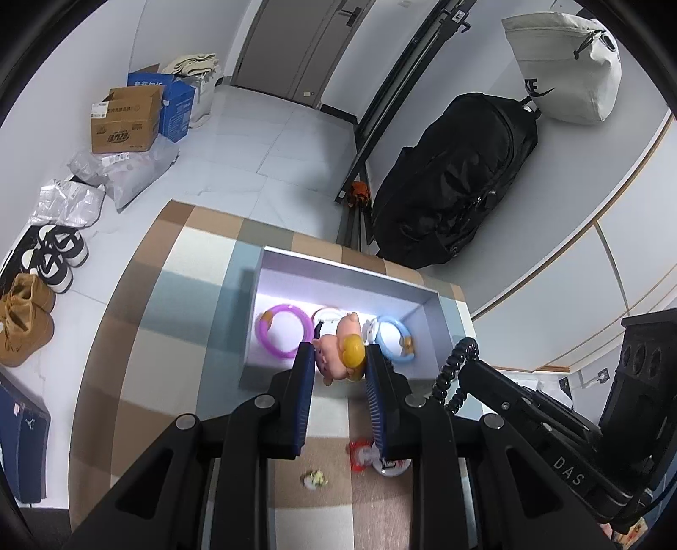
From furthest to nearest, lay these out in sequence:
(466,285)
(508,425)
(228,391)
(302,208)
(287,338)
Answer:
(302,208), (466,285), (287,338), (228,391), (508,425)

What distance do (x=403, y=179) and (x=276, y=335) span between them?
474mm

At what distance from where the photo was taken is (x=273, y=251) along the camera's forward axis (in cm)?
19.9

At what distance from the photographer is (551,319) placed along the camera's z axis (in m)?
0.51

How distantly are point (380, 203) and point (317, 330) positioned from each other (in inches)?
18.82

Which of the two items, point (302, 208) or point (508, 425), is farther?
point (302, 208)

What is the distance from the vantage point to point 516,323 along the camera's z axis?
0.53 m

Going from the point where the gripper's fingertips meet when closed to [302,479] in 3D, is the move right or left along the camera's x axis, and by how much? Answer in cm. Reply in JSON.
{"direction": "left", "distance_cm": 2.7}

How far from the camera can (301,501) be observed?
0.15 m

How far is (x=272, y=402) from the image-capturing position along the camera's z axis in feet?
0.25

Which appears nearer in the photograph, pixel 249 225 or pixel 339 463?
pixel 339 463

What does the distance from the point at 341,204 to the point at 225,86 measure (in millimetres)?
1742

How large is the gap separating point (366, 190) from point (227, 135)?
0.81 metres

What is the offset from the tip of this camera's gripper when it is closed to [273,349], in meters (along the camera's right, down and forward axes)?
(-0.053, 0.016, 0.077)

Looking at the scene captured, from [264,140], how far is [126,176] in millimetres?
847

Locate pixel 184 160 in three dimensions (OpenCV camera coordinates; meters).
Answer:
(-0.666, -0.556, 0.895)

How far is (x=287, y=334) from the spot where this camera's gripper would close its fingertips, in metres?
0.11

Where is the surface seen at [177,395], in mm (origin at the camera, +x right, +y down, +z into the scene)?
(-120, 80, 158)

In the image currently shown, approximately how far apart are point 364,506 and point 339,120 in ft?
8.04

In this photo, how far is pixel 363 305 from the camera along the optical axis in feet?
0.88

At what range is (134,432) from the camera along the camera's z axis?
12.3 centimetres

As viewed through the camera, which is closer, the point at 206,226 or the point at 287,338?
the point at 287,338

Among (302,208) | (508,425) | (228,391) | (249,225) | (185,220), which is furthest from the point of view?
(302,208)

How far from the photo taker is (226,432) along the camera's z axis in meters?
0.06

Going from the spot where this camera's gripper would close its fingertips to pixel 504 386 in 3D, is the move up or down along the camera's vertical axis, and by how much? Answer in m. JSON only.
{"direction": "down", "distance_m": 0.023}

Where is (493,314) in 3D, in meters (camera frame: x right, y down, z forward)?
(0.334, 0.055, 0.485)

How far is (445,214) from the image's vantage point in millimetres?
458
